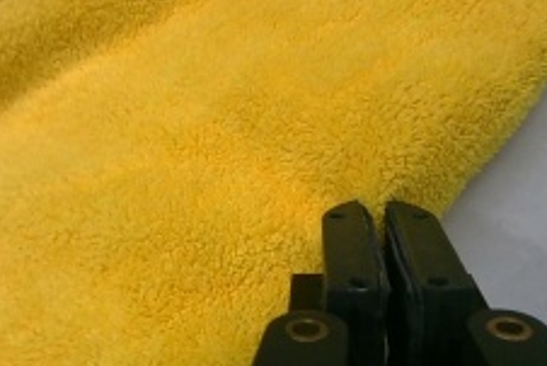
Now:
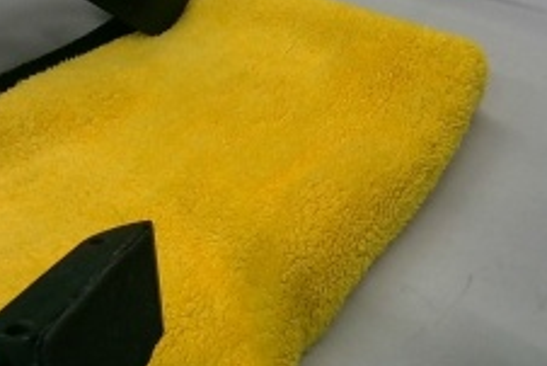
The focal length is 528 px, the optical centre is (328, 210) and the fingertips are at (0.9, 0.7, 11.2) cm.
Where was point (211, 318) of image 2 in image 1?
[305, 252]
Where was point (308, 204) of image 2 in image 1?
[404, 111]
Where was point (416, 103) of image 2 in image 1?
[520, 1]
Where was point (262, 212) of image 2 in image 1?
[345, 120]
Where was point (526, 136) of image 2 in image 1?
out of view
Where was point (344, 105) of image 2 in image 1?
[428, 4]
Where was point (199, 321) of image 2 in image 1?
[291, 255]
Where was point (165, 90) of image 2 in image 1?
out of view
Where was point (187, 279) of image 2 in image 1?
[265, 207]
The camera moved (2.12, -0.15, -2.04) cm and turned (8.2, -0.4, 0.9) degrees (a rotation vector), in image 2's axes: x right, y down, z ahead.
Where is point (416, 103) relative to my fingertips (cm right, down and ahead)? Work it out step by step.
Same point in image 1: (520, 1)
Lens distortion: small
With the camera's turn undone = (520, 1) rotated by (-8.2, 0.4, -0.9) degrees = (513, 81)
Parallax in x = 513 - 416 = 97 px
Pixels from centre = 513 - 328 = 185 px
Depth = (focal length × move right - pixels from centre × move ahead) / parallax = (528 × 2.12 - 185 × (-2.04)) / 97 = (1119.36 - (-377.4)) / 97 = 1496.76 / 97 = 15.4 cm
Right of the camera = (x - centre x) × depth / focal length = (416 - 328) × 15.4 / 528 = 2.6 cm
Down from the camera = (y - centre y) × depth / focal length = (103 - 210) × 15.4 / 528 = -3.1 cm
Offset = (right, down, depth) - fingertips = (2.6, -3.1, 15.4) - (0.9, 0.7, 11.2) = (1.7, -3.8, 4.2) cm
Between the fingers? no
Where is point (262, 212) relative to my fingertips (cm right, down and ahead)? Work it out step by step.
Same point in image 1: (345, 120)
Lens distortion: small
With the camera's turn undone = (345, 120) rotated by (-8.2, 0.4, -0.9) degrees = (348, 196)
Parallax in x = 348 - 262 = 86 px
Pixels from centre = 348 - 328 = 20 px
Depth = (focal length × move right - pixels from centre × move ahead) / parallax = (528 × 2.12 - 20 × (-2.04)) / 86 = (1119.36 - (-40.8)) / 86 = 1160.16 / 86 = 13.5 cm
Right of the camera = (x - centre x) × depth / focal length = (262 - 328) × 13.5 / 528 = -1.7 cm
Down from the camera = (y - centre y) × depth / focal length = (212 - 210) × 13.5 / 528 = 0.1 cm
Offset = (right, down, depth) - fingertips = (-1.7, 0.1, 13.5) - (0.9, 0.7, 11.2) = (-2.6, -0.6, 2.3) cm
Between the fingers? no
